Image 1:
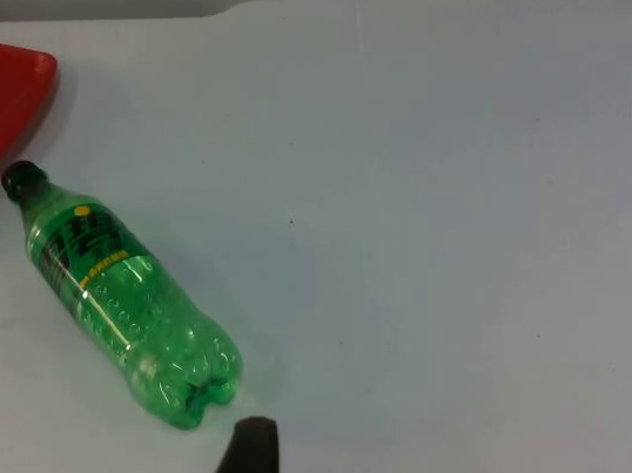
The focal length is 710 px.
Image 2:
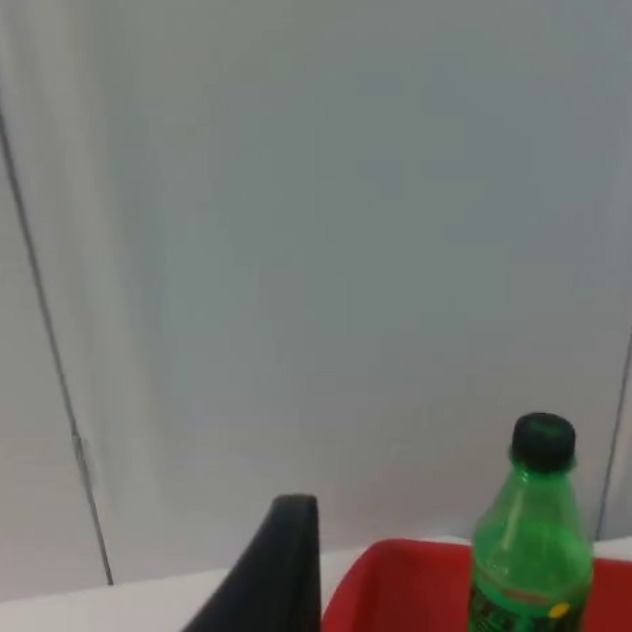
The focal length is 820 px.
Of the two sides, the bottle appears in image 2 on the right.
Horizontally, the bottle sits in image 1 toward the left.
